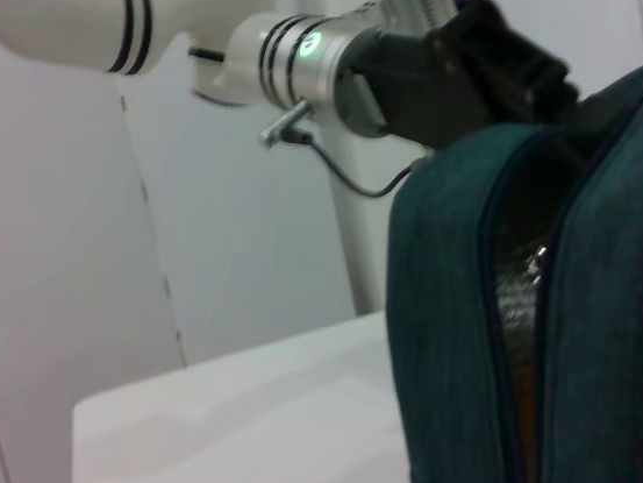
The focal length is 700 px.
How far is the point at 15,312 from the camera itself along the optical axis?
1396 mm

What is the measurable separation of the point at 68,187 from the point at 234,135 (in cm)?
33.7

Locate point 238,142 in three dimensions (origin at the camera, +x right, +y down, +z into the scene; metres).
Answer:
(-0.161, -0.193, 1.377)

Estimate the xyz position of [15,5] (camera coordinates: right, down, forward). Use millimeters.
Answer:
(-160, -123, 373)

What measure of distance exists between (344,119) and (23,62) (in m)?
1.15

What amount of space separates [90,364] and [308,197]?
55.3 cm

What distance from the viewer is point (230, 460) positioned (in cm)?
48.8

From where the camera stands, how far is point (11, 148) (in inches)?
53.31

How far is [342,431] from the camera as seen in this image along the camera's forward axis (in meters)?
0.50

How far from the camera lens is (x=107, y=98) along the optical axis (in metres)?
1.36

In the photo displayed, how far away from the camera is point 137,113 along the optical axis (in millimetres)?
1366

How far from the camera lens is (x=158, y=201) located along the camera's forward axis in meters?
1.40

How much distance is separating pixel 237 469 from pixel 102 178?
3.356 ft

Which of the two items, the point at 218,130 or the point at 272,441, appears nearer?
the point at 272,441

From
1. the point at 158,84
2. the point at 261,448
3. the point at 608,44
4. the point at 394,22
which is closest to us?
the point at 394,22

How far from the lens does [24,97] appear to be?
1344 mm

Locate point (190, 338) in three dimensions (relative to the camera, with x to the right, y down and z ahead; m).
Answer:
(-0.268, 0.197, 1.445)

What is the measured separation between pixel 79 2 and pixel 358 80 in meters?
0.16

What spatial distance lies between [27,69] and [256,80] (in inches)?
42.55

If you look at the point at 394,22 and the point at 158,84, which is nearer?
the point at 394,22

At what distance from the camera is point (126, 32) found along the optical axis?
0.41m

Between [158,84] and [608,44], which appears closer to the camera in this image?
[608,44]

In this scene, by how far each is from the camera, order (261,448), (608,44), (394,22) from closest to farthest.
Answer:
(394,22) → (261,448) → (608,44)
